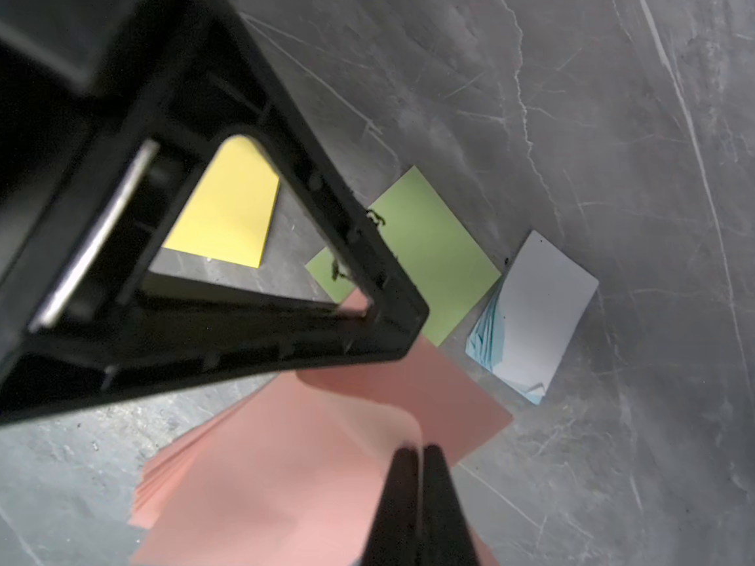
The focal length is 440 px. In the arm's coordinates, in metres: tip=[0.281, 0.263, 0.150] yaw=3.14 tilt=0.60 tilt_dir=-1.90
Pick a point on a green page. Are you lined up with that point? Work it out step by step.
Green page: at (448, 268)
Where the gripper would land if it went straight down: (350, 354)
Offset right in the image ≈ 0.052 m
Offset up in the image ≈ 0.041 m
Image right, in the arm's axes = (cos(yaw), sin(yaw)) = (cos(3.14), sin(3.14)) = (-1.000, 0.002)
Image up, in the arm's axes = (-sin(yaw), cos(yaw)) = (-0.002, -1.000)
Move = offset right × image right + offset up × image up = 0.052 × (-1.000, 0.002) + 0.041 × (-0.002, -1.000) = (-0.052, -0.041) m
New position = tip + move = (0.281, 0.263) + (-0.052, -0.041) = (0.229, 0.222) m
Length of the move = √((-0.052)² + (-0.041)²) = 0.066 m
Lined up (within 0.02 m)? 0.066 ≥ 0.02, so no
